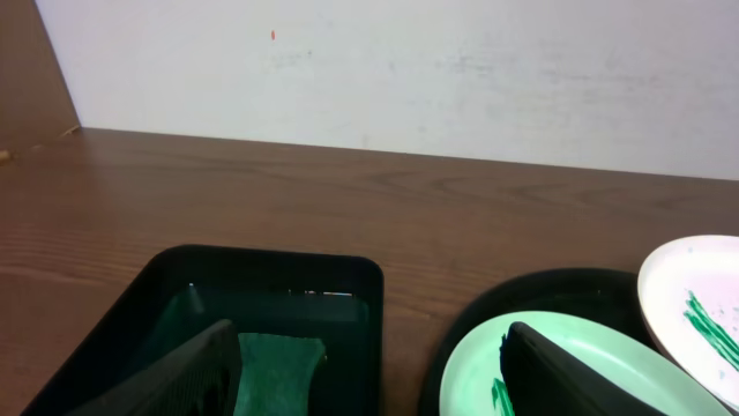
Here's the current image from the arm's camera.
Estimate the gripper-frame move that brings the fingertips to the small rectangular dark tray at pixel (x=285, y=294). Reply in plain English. Move the gripper 7.6 cm left, 14.0 cm down and 19.2 cm forward.
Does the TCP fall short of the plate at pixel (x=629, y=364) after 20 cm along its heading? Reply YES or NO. NO
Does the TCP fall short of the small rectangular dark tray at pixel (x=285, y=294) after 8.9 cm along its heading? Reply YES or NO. YES
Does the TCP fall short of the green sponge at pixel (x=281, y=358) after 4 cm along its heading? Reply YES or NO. YES
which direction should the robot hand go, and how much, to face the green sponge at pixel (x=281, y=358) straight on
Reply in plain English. Shift 5.8 cm left and 12.1 cm down.
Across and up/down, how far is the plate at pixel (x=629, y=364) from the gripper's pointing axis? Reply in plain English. In the gripper frame, pointing the fingers straight at the plate at pixel (x=629, y=364) calls for a shift of 19.0 cm right and 15.0 cm down.
